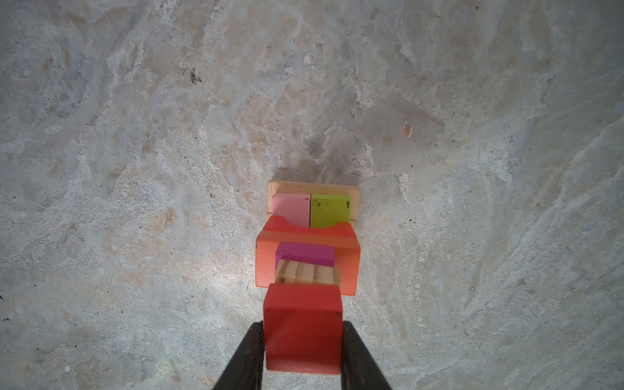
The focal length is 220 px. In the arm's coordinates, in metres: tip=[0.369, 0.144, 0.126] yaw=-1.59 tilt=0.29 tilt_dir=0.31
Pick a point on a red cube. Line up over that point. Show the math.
Red cube: at (302, 324)
Going straight down, the gripper lands at: (298, 335)
Error right in the picture ≈ 0.002 m
Error up in the picture ≈ 0.011 m
Picture right, in the arm's axes = (cos(yaw), sin(yaw)) = (cos(-1.59), sin(-1.59)) = (-0.019, -1.000)
Picture up, in the arm's axes = (-sin(yaw), cos(yaw)) = (1.000, -0.019)
Move = error right · picture right + error up · picture up = 0.002 · (-0.019, -1.000) + 0.011 · (1.000, -0.019) = (0.011, -0.002) m
Goal = tip + move = (0.369, 0.144) + (0.011, -0.002) = (0.380, 0.142) m
Length of the move = √(0.011² + (-0.002)²) = 0.011 m
Lined up already (within 0.02 m)? 0.011 < 0.02, so yes
